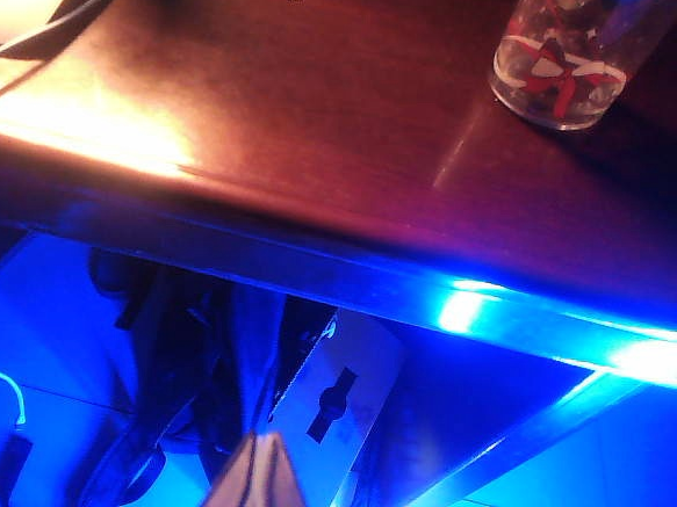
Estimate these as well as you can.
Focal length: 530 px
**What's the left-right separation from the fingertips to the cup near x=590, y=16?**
Right by 14.1 centimeters

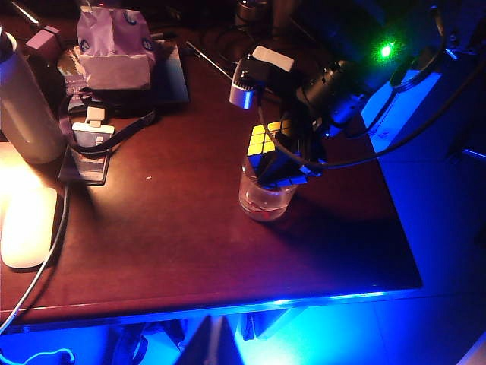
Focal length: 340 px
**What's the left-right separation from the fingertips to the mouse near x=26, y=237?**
Left by 27.6 centimeters

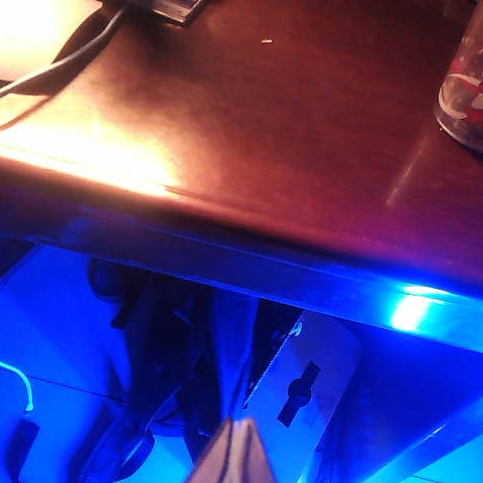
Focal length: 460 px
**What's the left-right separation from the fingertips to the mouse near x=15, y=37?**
Left by 16.1 centimeters

